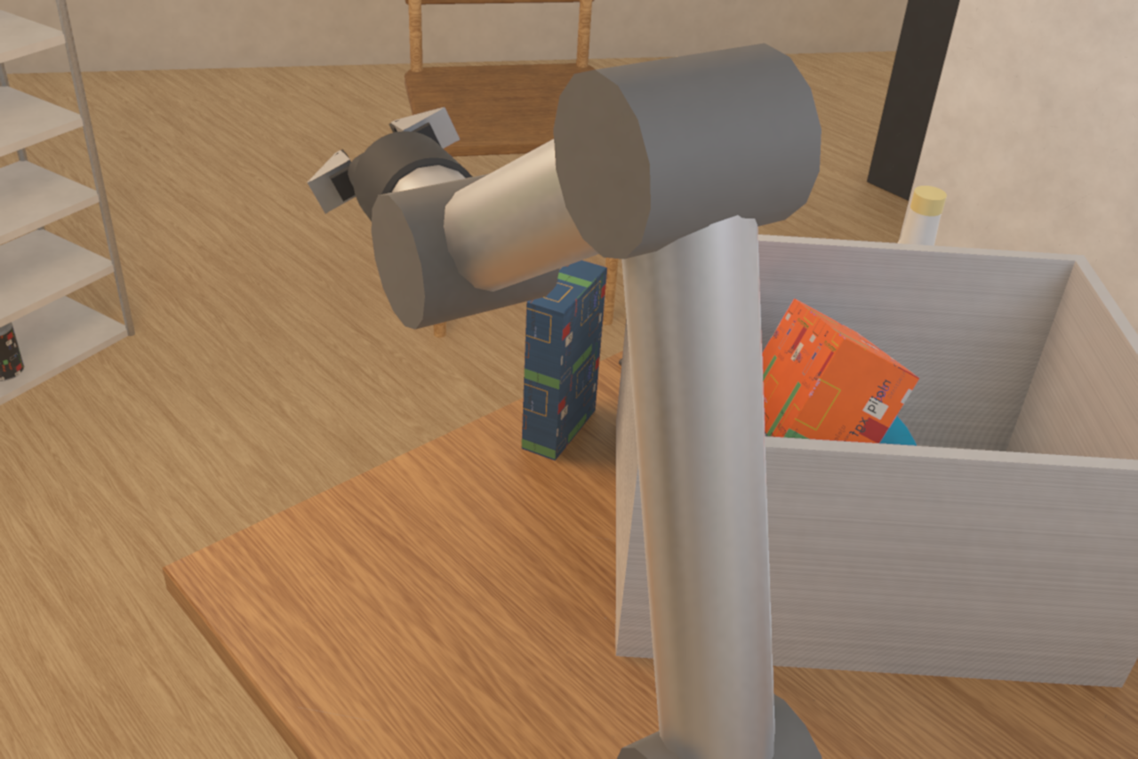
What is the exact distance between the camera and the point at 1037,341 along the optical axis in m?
1.04

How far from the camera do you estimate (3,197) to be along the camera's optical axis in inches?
86.39

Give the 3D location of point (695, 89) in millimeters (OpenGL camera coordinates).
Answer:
(53, 123, -475)

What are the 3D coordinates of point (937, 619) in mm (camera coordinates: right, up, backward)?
(278, -182, -850)

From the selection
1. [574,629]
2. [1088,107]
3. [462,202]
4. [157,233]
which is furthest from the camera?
[157,233]

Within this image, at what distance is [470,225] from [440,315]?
70 millimetres

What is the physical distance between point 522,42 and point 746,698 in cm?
351.5

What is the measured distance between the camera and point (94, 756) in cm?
158.7

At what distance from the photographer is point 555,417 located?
1.04 meters

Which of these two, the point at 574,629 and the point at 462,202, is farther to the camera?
the point at 574,629

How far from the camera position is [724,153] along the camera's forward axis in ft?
1.56

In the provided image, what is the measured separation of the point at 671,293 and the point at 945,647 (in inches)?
19.66

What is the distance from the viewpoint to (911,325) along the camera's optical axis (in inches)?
40.88

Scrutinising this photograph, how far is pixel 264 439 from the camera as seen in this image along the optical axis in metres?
2.17

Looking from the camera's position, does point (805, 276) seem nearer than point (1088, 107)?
Yes

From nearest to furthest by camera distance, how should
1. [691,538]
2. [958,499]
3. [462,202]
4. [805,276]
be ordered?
[691,538] < [462,202] < [958,499] < [805,276]

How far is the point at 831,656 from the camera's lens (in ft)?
2.88

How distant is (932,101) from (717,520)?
2.71 metres

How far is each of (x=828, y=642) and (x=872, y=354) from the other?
0.758ft

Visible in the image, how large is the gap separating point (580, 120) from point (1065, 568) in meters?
0.54

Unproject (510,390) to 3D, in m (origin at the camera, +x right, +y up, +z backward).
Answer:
(-0.121, -0.023, -2.336)

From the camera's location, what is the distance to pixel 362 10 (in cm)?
366.2

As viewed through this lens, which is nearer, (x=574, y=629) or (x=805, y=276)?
(x=574, y=629)
